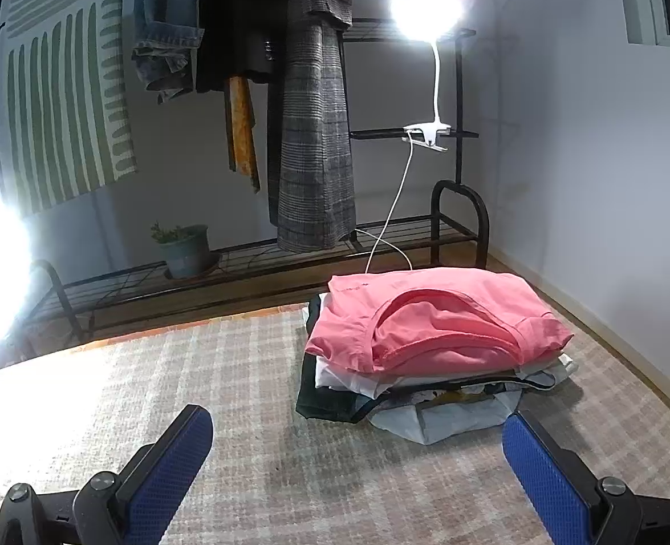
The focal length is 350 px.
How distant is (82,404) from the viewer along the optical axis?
361 millimetres

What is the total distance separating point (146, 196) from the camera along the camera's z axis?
131.2 cm

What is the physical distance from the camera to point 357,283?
430 millimetres

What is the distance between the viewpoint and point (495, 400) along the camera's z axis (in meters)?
0.32

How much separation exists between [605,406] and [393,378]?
261 mm

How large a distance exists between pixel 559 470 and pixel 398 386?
265mm

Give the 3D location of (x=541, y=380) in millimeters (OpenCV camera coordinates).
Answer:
(226, 115, 320)

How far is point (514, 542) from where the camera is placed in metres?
0.19

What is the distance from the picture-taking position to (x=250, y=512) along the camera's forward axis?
24.3 centimetres

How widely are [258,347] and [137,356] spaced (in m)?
0.20

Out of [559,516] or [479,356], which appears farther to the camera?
[479,356]

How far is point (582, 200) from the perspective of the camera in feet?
2.93

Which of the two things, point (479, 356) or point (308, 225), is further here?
point (308, 225)

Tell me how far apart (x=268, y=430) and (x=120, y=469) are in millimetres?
175

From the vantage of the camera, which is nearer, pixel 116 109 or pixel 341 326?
pixel 341 326

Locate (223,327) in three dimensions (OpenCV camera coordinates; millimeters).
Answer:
(-174, 83, 518)

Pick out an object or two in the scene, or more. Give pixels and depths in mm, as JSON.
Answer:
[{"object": "pink garment", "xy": [437, 323], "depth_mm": 358}]

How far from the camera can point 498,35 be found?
3.436 feet
